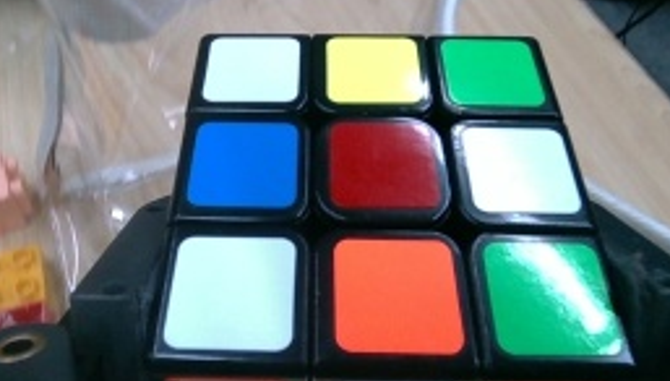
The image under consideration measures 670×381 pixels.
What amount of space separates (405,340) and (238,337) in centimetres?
1.9

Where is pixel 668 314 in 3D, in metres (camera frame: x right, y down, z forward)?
(0.038, 0.014, 0.066)

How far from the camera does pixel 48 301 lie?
257 millimetres

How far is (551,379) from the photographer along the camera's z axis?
67 mm

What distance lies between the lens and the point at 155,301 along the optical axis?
0.068 metres

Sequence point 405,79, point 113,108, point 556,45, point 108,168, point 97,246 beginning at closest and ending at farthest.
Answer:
point 405,79, point 97,246, point 108,168, point 113,108, point 556,45

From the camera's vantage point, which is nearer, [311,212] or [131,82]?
[311,212]

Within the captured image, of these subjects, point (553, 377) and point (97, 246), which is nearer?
point (553, 377)

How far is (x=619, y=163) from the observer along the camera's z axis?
1.299 ft

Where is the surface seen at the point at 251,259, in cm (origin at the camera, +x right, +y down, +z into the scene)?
(-1.1, 0.9, 7.1)

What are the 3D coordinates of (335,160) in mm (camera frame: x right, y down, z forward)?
(0, -4, 80)

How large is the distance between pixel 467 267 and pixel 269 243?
0.025 meters

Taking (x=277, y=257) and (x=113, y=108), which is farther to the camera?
(x=113, y=108)

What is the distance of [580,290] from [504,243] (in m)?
0.011

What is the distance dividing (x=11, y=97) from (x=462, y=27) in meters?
0.318

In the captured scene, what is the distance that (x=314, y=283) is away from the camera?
71 mm

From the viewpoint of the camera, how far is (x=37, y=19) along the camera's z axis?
36.9 cm

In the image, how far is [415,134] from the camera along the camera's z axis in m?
0.083

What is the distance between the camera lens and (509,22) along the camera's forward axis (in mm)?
453

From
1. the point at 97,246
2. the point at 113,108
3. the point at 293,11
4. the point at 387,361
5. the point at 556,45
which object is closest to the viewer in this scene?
the point at 387,361

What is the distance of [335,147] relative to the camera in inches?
3.20
